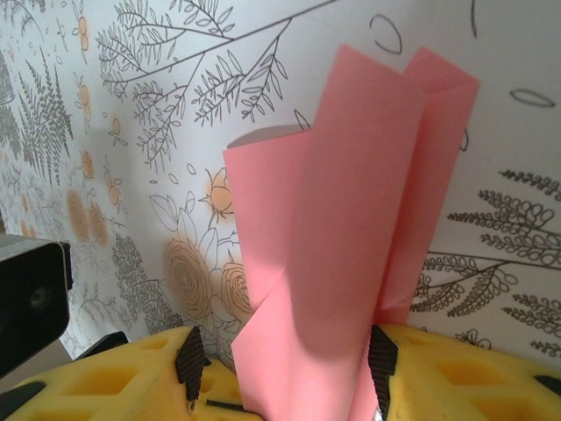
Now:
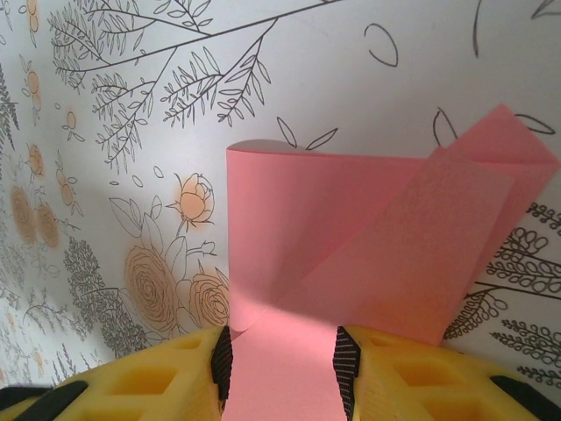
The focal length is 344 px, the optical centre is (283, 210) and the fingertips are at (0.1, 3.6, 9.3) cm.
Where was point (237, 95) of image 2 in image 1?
[258, 92]
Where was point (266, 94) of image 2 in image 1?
[284, 89]
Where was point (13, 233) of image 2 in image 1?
[69, 233]
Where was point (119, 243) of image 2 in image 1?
[159, 237]
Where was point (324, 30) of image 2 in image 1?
[333, 25]
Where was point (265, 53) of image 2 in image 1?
[281, 52]
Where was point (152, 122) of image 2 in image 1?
[184, 123]
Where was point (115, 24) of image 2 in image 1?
[151, 36]
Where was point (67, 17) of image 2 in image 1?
[111, 34]
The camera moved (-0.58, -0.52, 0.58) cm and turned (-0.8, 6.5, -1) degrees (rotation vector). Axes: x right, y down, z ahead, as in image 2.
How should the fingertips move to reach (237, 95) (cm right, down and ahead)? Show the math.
Match in image 1: (258, 92)
Lens distortion: small
With the camera's turn undone = (258, 92) rotated by (0.8, -6.5, 1) degrees = (220, 84)
Disparity in x = 220 - 237 = -17 px
Pixels from centre = 220 - 283 = -63 px
Depth = (focal length * move right - pixels from centre * move ahead) / disparity = (344 * (-0.58) - (-63) * 0.58) / (-17) = (-199.52 - (-36.54)) / (-17) = -162.98 / (-17) = 9.6 cm
Right of the camera = (x - centre x) * depth / focal length = (237 - 283) * 9.6 / 344 = -1.3 cm
Down from the camera = (y - centre y) * depth / focal length = (95 - 210) * 9.6 / 344 = -3.2 cm
Offset = (right, down, depth) - fingertips = (-1.3, -3.2, 9.6) - (0.1, 3.6, 9.3) = (-1.4, -6.8, 0.3) cm
Between the fingers? no
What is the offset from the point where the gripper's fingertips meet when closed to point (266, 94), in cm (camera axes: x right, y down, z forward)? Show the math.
Match in image 1: (284, 89)
Lens distortion: small
With the camera's turn undone = (284, 89) rotated by (0.8, -6.5, 1) degrees = (247, 83)
Disparity in x = 247 - 266 = -19 px
Pixels from centre = 247 - 283 = -36 px
Depth = (focal length * move right - pixels from centre * move ahead) / disparity = (344 * (-0.58) - (-36) * 0.58) / (-19) = (-199.52 - (-20.88)) / (-19) = -178.64 / (-19) = 9.4 cm
Right of the camera = (x - centre x) * depth / focal length = (266 - 283) * 9.4 / 344 = -0.5 cm
Down from the camera = (y - centre y) * depth / focal length = (94 - 210) * 9.4 / 344 = -3.2 cm
Offset = (right, down, depth) - fingertips = (-0.5, -3.2, 9.4) - (0.1, 3.6, 9.3) = (-0.6, -6.8, 0.1) cm
Between the fingers? no
